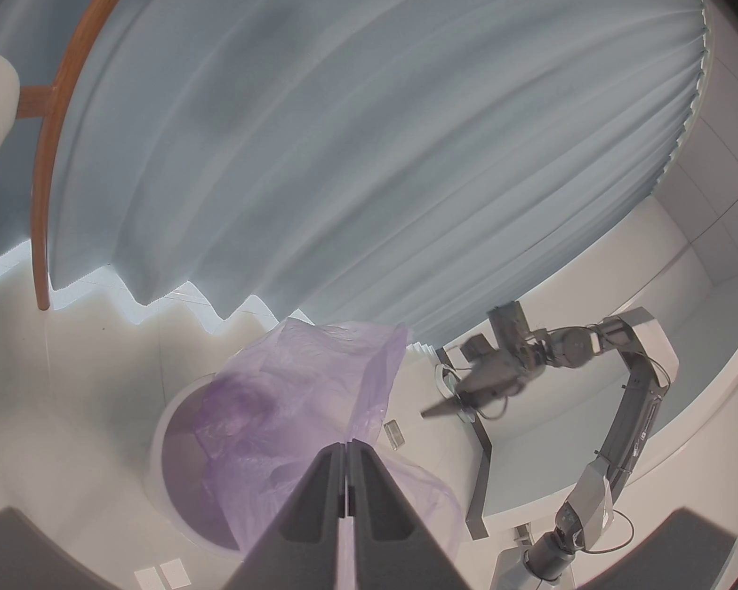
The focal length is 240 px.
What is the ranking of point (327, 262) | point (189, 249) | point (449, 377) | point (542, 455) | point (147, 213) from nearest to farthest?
point (147, 213) → point (189, 249) → point (327, 262) → point (542, 455) → point (449, 377)

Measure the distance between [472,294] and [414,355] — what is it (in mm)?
673

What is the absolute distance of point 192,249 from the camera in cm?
40.8

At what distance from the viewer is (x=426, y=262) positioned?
2.832 feet

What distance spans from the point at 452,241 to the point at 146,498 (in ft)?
3.388

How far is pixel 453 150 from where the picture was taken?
1.775ft

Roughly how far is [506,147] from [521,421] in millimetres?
2341

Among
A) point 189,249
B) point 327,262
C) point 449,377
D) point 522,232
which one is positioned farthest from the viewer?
point 449,377

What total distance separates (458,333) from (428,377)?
0.588m

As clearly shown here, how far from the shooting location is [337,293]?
0.864 m

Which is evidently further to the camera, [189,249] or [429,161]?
[429,161]

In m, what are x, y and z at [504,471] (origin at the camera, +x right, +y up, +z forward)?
(1.008, -1.219, 1.367)

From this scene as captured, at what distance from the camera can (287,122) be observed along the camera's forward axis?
331 mm

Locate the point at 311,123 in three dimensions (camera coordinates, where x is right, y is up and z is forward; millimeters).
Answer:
(-88, 289, 357)

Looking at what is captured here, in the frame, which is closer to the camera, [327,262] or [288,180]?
[288,180]

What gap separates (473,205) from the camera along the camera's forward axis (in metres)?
0.707

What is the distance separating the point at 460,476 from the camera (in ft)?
4.078

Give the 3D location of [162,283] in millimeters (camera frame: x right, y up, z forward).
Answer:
(-432, 35, 409)

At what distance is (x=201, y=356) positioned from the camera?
1.637ft

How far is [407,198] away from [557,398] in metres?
2.380

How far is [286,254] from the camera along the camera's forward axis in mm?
540

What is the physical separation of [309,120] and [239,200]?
188 millimetres

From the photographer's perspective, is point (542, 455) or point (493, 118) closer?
point (493, 118)
